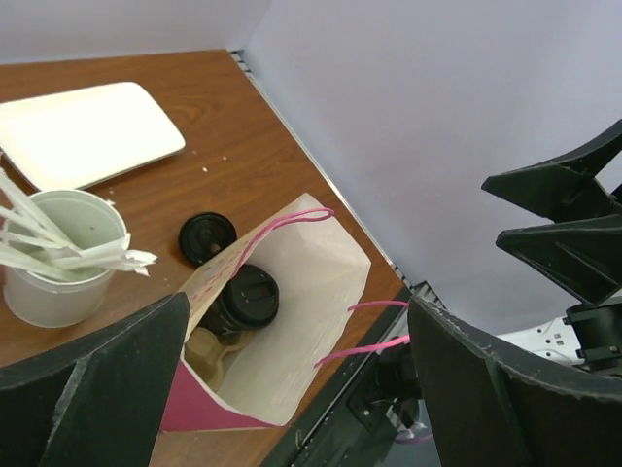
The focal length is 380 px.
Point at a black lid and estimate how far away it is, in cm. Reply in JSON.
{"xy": [208, 233], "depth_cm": 61.0}
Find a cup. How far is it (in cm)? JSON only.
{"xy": [46, 302], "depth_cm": 39.5}
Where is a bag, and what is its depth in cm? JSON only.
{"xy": [318, 265], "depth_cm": 47.4}
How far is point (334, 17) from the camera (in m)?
0.796
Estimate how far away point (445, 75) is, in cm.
72.3
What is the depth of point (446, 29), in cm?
69.1
